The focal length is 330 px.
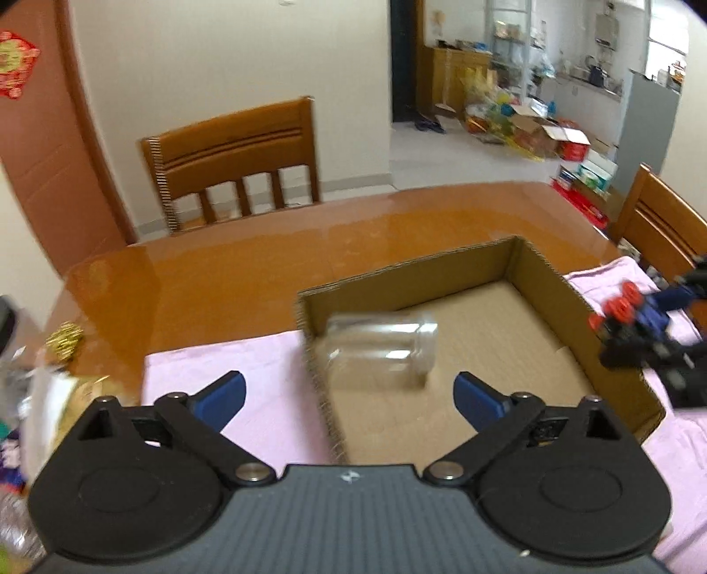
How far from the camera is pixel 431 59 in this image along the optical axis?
2770 mm

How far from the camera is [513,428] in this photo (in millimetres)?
74

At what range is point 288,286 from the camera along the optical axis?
0.393m

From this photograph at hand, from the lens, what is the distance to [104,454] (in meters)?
0.053

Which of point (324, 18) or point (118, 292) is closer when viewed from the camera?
point (118, 292)

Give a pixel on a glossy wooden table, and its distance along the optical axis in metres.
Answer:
(264, 247), 0.451 metres

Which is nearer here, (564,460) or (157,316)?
(564,460)

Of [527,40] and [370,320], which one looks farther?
[527,40]

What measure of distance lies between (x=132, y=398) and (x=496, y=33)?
4.478m

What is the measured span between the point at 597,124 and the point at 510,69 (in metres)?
1.309

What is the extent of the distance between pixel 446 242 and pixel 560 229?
22.3cm

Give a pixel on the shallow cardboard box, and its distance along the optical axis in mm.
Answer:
[547,282], 298 mm

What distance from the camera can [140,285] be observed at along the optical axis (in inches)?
16.15

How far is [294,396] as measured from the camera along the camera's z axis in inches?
11.44

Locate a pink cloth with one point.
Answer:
[248,371]

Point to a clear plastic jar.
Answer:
[379, 348]

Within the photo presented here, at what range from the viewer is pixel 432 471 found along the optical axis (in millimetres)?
59

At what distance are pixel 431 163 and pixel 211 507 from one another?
267.8cm

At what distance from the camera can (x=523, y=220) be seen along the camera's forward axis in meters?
0.480

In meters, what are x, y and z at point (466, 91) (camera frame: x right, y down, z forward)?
(1.305, -2.288, 2.978)

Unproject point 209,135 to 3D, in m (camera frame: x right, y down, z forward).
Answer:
(-0.297, -0.342, 0.595)
